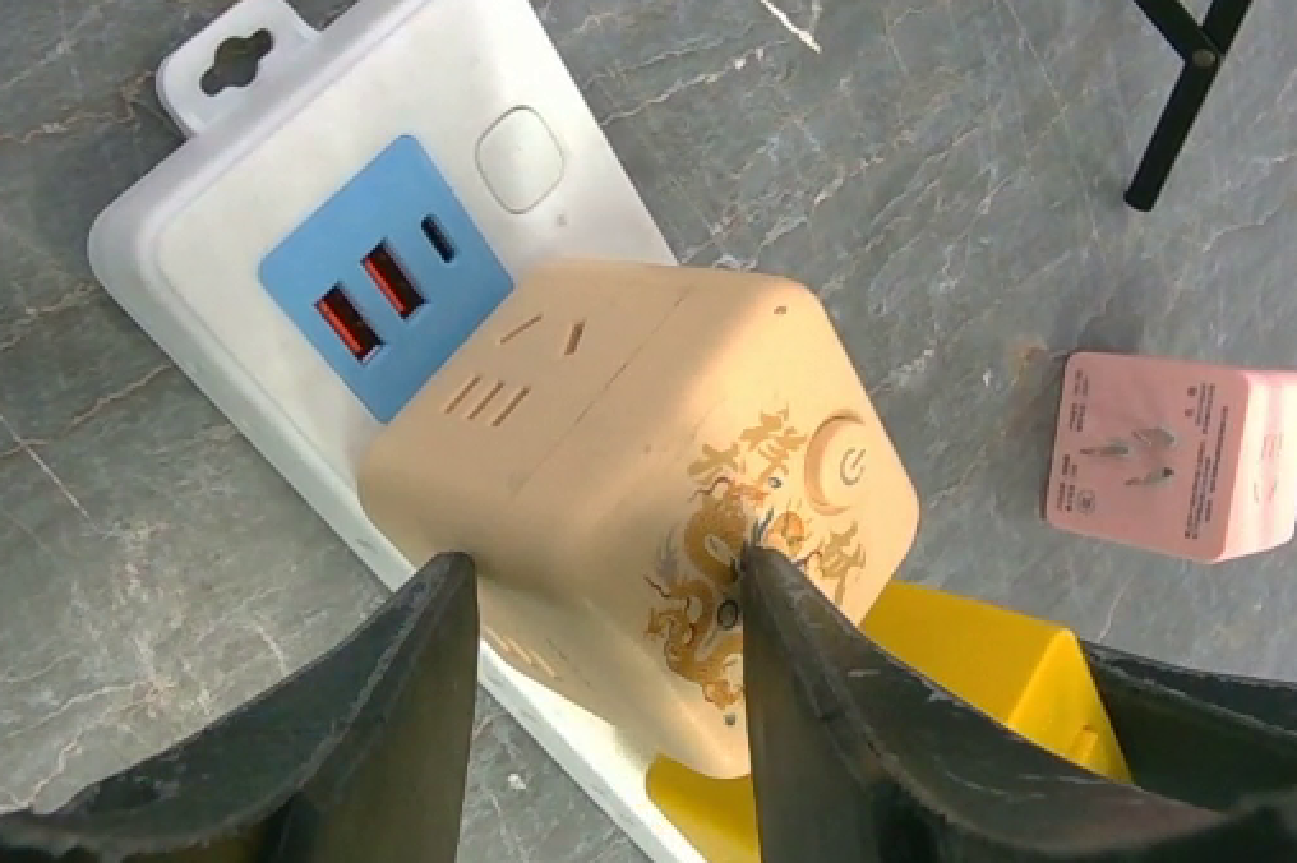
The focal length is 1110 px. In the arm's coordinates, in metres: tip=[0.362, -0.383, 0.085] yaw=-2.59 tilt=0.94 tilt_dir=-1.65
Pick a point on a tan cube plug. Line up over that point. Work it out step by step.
Tan cube plug: at (644, 476)
Going straight down, the gripper lands at: (603, 578)
Offset right in the image ≈ -0.003 m
Offset up in the image ≈ 0.017 m
Image right, in the arm's axes = (cos(yaw), sin(yaw)) = (cos(-2.59), sin(-2.59)) = (-0.852, -0.524)
Image up, in the arm's axes = (-sin(yaw), cos(yaw)) = (0.524, -0.852)
Move = offset right × image right + offset up × image up = -0.003 × (-0.852, -0.524) + 0.017 × (0.524, -0.852) = (0.011, -0.013) m
Goal = tip + move = (0.362, -0.383) + (0.011, -0.013) = (0.373, -0.396) m
Length of the move = √(0.011² + (-0.013)²) = 0.017 m
Already lined up (within 0.02 m)? 0.017 < 0.02, so yes
